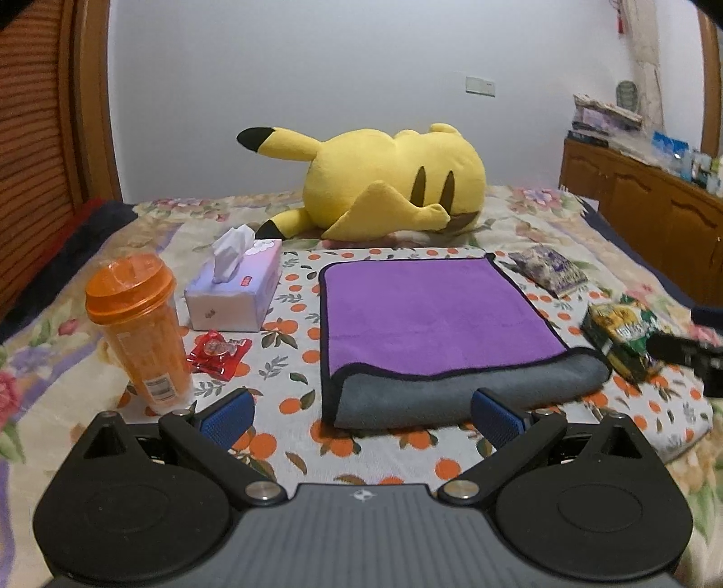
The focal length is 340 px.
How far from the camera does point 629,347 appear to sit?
12.13 inches

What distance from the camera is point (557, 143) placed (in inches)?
61.83

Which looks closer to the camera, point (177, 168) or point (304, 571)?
point (304, 571)

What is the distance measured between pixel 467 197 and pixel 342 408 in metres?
0.535

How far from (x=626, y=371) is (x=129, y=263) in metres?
0.533

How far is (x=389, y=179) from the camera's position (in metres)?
0.604

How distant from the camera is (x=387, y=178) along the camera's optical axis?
1.974 feet

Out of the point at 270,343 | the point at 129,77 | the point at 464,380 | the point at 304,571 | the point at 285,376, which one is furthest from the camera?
the point at 129,77

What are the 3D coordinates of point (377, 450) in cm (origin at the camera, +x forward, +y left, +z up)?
(25.6, -1.1, -11.1)

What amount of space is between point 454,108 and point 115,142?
1.844m

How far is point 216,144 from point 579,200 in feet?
5.385

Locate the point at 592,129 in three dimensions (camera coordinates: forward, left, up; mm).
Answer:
(1333, -1260, 1017)

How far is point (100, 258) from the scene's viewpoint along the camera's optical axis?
20.21 inches

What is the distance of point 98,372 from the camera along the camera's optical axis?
318 millimetres

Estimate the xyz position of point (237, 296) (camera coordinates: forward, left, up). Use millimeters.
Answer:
(354, 140, 18)

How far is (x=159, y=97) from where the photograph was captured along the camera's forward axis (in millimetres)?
1218

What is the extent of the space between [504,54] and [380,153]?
145.4 cm

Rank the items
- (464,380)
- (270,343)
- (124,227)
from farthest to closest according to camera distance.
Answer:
(124,227), (270,343), (464,380)

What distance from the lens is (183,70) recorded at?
3.825ft

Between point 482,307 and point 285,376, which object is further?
point 482,307

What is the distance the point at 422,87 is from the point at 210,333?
1.610 m

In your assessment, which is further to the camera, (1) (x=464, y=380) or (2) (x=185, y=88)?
(2) (x=185, y=88)

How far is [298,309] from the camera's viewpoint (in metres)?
0.424
